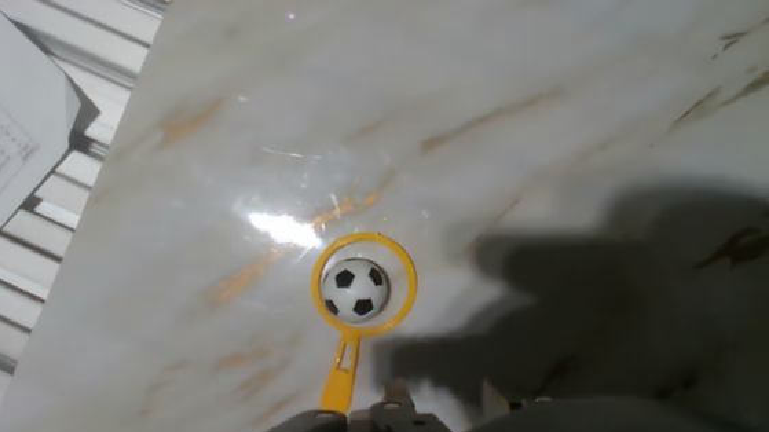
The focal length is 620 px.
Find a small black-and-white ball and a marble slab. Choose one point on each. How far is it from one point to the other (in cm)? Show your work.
Small black-and-white ball: pixel (354, 290), depth: about 32.3 cm
Marble slab: pixel (528, 135), depth: about 35.1 cm
Offset across the image: about 13.1 cm
Depth offset = 35.1 - 32.3 = 2.8 cm
Distance = sqrt(offset across the image^2 + depth offset^2) = sqrt(13.1^2 + 2.8^2) = 13.4 cm
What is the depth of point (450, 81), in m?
0.353
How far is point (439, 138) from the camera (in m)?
0.354
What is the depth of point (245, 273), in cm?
36.0
